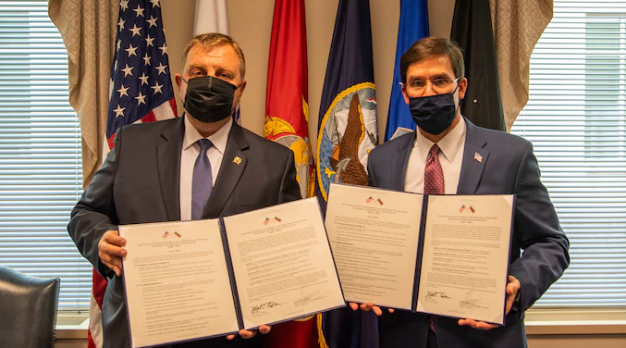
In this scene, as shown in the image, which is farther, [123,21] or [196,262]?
[123,21]

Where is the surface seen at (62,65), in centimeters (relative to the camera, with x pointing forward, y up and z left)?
(322, 70, 162)

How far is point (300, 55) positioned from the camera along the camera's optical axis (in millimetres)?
2940

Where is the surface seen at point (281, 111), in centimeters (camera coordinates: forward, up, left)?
(292, 37, 19)

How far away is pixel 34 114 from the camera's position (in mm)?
3232

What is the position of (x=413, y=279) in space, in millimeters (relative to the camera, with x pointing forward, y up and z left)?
(1716, -367, -353)

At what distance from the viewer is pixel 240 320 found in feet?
5.36

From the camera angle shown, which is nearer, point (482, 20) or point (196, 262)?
point (196, 262)

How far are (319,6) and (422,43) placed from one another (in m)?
1.35

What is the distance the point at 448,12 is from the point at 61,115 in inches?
101

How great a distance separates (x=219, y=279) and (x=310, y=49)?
6.26 feet

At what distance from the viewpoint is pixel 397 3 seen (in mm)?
3113

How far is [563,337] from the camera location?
3099 millimetres

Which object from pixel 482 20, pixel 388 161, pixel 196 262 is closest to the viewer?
pixel 196 262

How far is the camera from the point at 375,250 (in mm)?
1745

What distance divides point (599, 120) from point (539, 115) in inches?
15.9

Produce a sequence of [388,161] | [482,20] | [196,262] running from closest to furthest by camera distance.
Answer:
[196,262]
[388,161]
[482,20]

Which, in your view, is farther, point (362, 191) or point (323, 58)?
point (323, 58)

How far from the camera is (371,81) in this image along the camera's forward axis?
291 cm

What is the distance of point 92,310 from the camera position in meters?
2.85

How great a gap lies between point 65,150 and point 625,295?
12.5 feet

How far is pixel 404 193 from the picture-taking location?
1725mm

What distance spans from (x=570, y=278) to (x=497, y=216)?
6.56 feet
